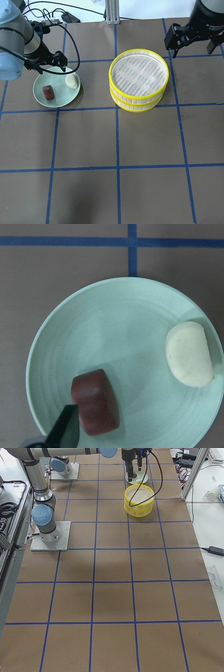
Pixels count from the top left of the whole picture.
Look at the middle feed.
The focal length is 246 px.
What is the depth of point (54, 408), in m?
0.255
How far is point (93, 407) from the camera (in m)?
0.230
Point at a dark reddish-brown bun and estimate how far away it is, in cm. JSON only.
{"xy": [95, 401], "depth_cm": 23.0}
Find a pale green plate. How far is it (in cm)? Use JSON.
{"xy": [121, 337], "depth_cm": 26.7}
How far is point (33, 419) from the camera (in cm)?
26.4
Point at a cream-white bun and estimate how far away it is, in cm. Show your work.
Location: (190, 354)
Edge pixels: (180, 323), (195, 387)
Apparent size = √((195 - 180)² + (387 - 323)²) = 66 px
Actual size ≈ 6.5 cm
Depth = focal length · actual size / apparent size = 246 · 6.5 / 66 = 24.2 cm
